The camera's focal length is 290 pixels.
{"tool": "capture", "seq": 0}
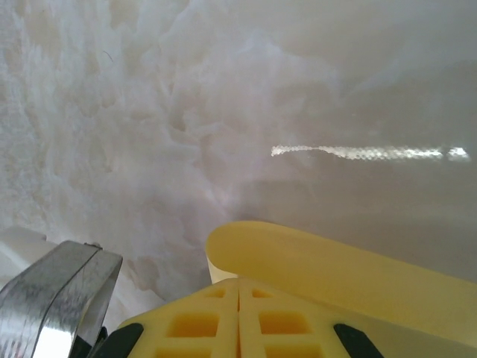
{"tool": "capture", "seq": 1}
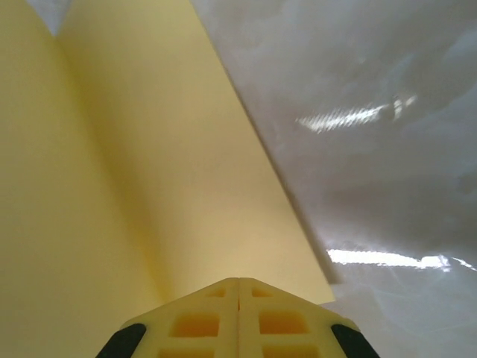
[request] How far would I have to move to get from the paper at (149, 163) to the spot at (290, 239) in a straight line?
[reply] About 9 centimetres
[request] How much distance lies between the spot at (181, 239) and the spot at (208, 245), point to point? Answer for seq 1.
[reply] About 2 centimetres
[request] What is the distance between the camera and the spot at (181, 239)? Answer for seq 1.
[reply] About 16 centimetres
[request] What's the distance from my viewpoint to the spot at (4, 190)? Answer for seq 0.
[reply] About 43 centimetres
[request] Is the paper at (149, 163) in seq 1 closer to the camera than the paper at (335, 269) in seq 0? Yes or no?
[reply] No
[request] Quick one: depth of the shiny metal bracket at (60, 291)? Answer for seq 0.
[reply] About 8 centimetres
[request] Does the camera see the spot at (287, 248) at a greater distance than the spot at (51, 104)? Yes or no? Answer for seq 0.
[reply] No
